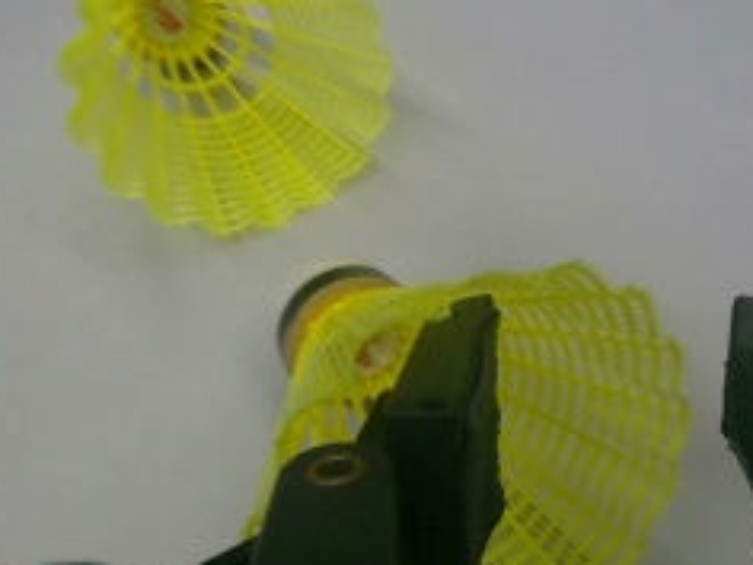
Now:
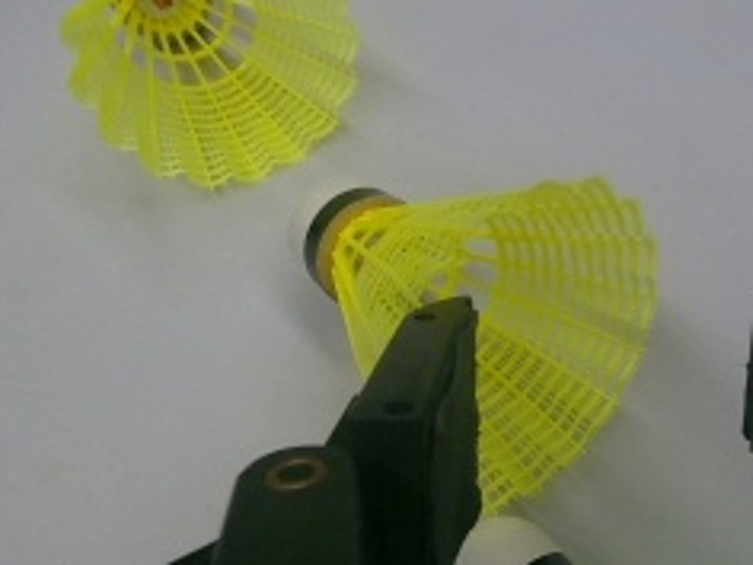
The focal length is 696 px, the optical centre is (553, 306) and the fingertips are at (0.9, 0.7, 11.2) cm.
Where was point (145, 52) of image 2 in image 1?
[151, 81]
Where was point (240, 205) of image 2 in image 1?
[259, 255]
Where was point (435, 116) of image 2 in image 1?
[474, 151]
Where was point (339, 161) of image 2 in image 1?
[370, 203]
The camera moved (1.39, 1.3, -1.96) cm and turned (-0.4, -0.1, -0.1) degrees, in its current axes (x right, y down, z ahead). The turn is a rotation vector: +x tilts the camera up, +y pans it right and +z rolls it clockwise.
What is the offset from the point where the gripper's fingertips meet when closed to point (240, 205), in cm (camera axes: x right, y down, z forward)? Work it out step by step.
Same point in image 1: (259, 255)
Lens distortion: small
With the camera's turn undone = (259, 255) rotated by (0.4, 0.1, 0.1) degrees = (260, 250)
Disparity in y = 250 - 205 = 45 px
Pixels from centre = 250 - 306 = -56 px
Depth = (focal length · move down - pixels from centre · move ahead) / disparity = (696 · 1.3 - (-56) · (-1.96)) / 45 = (904.8 - 109.76) / 45 = 795.04 / 45 = 17.7 cm
Right of the camera = (x - centre x) · depth / focal length = (240 - 553) · 17.7 / 696 = -8.0 cm
Down from the camera = (y - centre y) · depth / focal length = (205 - 306) · 17.7 / 696 = -2.6 cm
Offset = (right, down, depth) - fingertips = (-8.0, -2.6, 17.7) - (0.9, 0.7, 11.2) = (-8.9, -3.3, 6.5) cm
Between the fingers? no
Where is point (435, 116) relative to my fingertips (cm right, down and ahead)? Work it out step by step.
Same point in image 1: (474, 151)
Lens distortion: small
With the camera's turn undone = (474, 151) rotated by (0.4, 0.1, 0.1) degrees = (475, 146)
Disparity in x = 475 - 435 = 40 px
Pixels from centre = 475 - 553 = -78 px
Depth = (focal length · move right - pixels from centre · move ahead) / disparity = (696 · 1.39 - (-78) · (-1.96)) / 40 = (967.44 - 152.88) / 40 = 814.56 / 40 = 20.4 cm
Right of the camera = (x - centre x) · depth / focal length = (435 - 553) · 20.4 / 696 = -3.5 cm
Down from the camera = (y - centre y) · depth / focal length = (116 - 306) · 20.4 / 696 = -5.6 cm
Offset = (right, down, depth) - fingertips = (-3.5, -5.6, 20.4) - (0.9, 0.7, 11.2) = (-4.4, -6.3, 9.2) cm
Between the fingers? no
